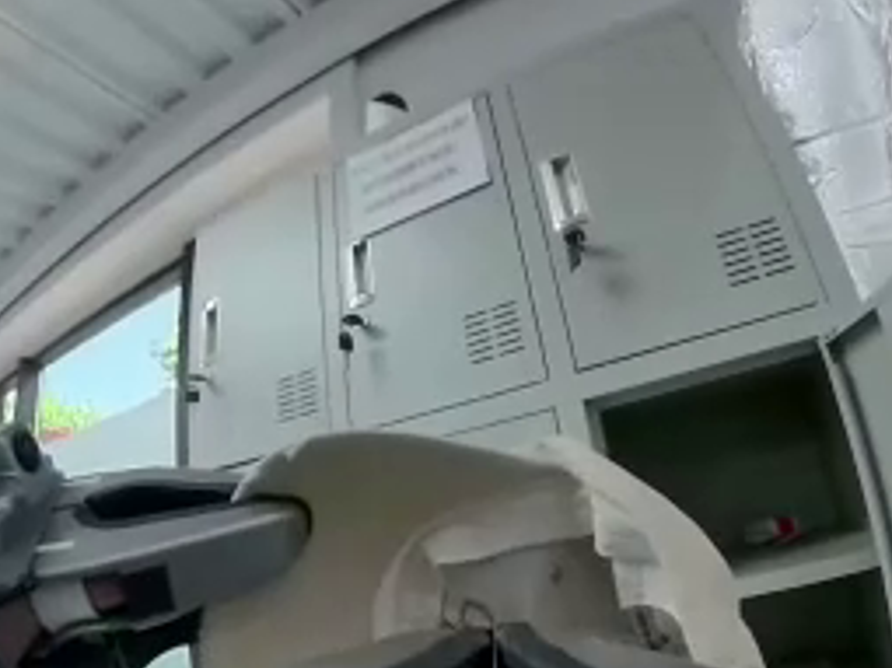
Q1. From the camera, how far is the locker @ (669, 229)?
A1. 54.1 centimeters

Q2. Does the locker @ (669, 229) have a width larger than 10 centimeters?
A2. Yes

